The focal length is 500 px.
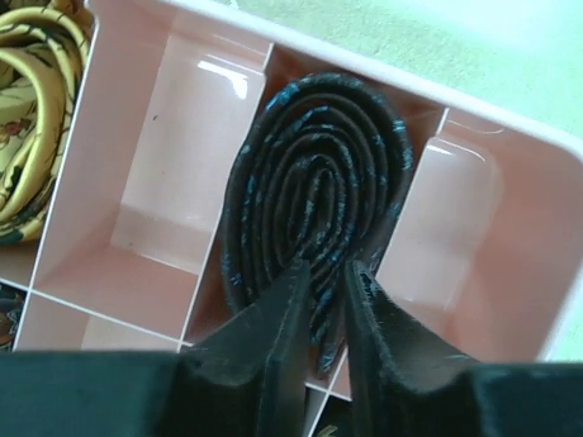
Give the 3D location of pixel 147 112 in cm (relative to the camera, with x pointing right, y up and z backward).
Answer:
(-6.7, 5.0, -23.8)

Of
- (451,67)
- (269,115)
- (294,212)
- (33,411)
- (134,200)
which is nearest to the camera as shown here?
(33,411)

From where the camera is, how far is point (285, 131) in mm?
174

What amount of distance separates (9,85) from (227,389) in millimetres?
175

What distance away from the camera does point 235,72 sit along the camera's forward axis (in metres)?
0.231

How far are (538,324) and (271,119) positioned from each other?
0.118 meters

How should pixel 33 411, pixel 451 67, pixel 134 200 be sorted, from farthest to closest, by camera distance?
pixel 134 200
pixel 451 67
pixel 33 411

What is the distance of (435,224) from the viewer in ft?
0.784

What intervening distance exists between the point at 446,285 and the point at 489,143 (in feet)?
0.243

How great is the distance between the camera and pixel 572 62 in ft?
0.725

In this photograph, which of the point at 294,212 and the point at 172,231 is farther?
the point at 172,231

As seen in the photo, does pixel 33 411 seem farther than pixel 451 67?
No

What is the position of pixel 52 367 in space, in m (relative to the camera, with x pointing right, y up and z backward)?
(-0.016, -0.010, -0.035)

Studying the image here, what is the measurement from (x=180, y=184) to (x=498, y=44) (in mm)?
164

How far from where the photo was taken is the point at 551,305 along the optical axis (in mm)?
167

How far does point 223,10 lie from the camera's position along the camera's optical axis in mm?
149

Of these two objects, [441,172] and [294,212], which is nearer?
[294,212]

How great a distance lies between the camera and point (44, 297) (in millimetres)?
192

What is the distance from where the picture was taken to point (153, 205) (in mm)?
248

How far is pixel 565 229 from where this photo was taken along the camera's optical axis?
0.170m

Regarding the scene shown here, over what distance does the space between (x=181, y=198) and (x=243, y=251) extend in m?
0.076

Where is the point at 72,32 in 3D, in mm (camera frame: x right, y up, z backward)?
(-78, 66, -181)

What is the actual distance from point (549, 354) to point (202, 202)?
6.45 inches
